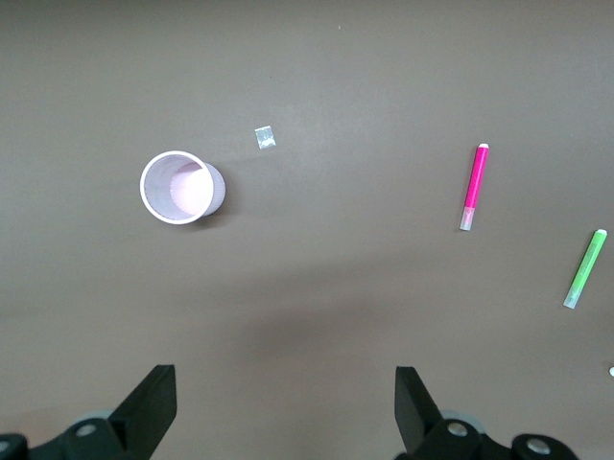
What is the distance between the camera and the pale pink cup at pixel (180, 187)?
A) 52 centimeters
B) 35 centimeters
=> A
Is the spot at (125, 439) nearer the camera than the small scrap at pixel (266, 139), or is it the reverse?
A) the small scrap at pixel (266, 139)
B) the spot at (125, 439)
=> B
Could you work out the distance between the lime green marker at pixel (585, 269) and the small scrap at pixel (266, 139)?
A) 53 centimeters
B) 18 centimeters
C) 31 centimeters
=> A
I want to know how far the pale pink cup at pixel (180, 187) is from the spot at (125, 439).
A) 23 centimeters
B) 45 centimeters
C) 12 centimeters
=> B
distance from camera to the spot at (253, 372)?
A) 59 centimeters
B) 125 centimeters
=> A
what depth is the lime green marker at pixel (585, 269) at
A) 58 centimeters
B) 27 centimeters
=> A
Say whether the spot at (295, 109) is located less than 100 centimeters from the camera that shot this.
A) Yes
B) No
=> A
